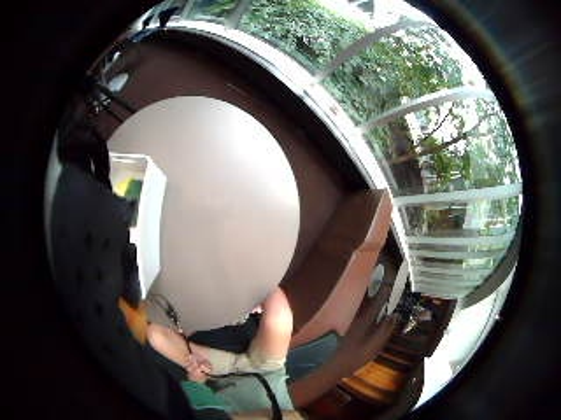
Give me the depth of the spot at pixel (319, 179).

Looking through the camera, the spot at pixel (319, 179) is about 127.8cm away.

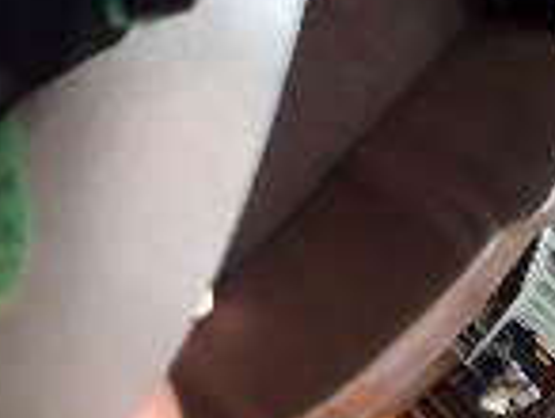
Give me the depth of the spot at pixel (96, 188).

Looking through the camera, the spot at pixel (96, 188) is about 7.7cm away.

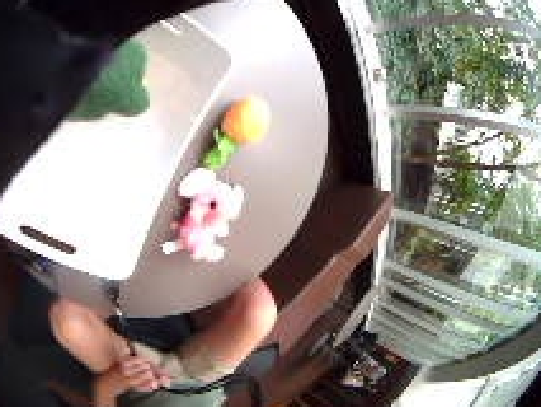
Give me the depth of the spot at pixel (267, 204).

Looking through the camera, the spot at pixel (267, 204) is about 54.2cm away.

